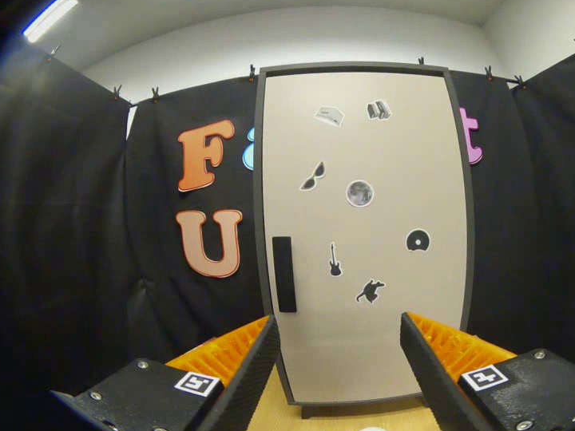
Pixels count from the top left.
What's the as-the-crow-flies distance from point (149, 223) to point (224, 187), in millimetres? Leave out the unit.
406
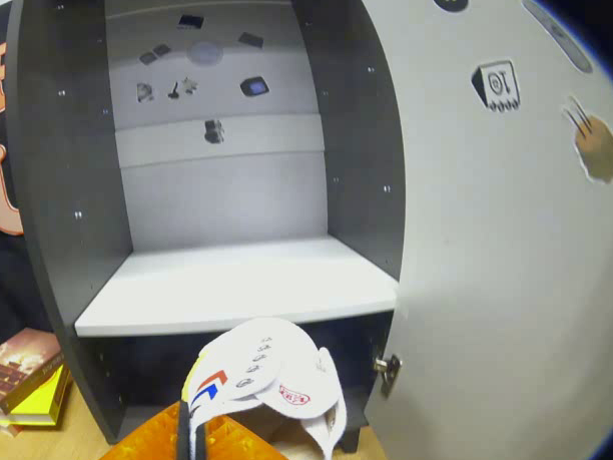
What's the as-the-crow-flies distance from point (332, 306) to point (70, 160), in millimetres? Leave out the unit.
318
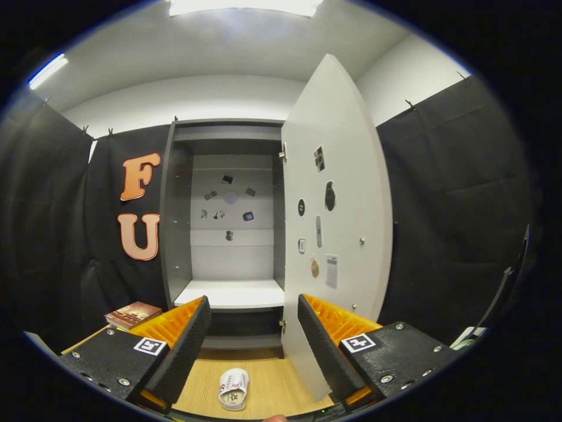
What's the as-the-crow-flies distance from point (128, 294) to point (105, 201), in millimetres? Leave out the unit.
677
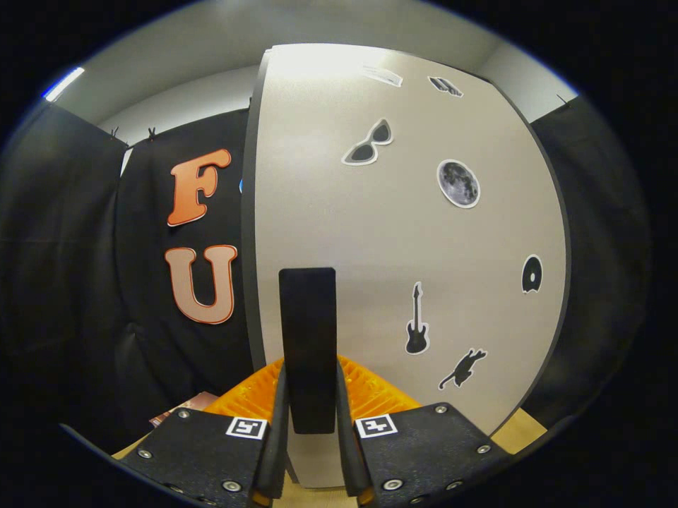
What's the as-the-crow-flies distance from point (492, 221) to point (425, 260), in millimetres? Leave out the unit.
82
